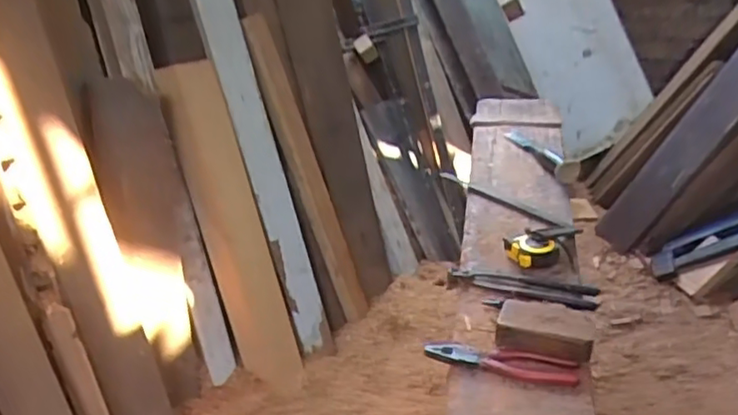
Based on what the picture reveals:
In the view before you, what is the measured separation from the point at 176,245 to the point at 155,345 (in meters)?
0.176

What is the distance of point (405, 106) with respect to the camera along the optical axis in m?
1.628

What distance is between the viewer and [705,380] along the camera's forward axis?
5.091ft

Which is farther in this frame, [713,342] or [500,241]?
[713,342]

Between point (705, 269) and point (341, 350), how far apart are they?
105.5 cm

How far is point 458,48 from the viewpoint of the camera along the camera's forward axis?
5.341ft

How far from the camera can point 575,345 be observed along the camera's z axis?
81.2 cm

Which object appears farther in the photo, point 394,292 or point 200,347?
point 394,292

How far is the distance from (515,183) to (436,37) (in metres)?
0.519

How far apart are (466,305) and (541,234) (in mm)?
178

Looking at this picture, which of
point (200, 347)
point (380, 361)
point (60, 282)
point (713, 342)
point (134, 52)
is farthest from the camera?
point (713, 342)

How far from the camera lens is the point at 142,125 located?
41.65 inches

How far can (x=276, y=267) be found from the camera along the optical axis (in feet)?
4.140

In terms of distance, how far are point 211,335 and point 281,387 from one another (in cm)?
18.8

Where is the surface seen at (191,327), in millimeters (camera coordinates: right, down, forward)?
(-314, 211, 1132)

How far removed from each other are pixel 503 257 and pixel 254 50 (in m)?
0.551

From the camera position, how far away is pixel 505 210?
3.712ft

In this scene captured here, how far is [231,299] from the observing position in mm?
1208

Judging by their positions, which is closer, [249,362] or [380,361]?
[249,362]

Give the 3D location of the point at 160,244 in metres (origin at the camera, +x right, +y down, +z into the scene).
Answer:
(-0.364, 0.065, 1.119)

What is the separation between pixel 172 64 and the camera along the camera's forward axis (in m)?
1.104

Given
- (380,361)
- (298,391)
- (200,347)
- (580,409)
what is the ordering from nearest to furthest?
(580,409)
(200,347)
(298,391)
(380,361)

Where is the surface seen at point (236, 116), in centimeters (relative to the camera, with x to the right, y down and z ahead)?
(-23.4, -16.2, 113.8)
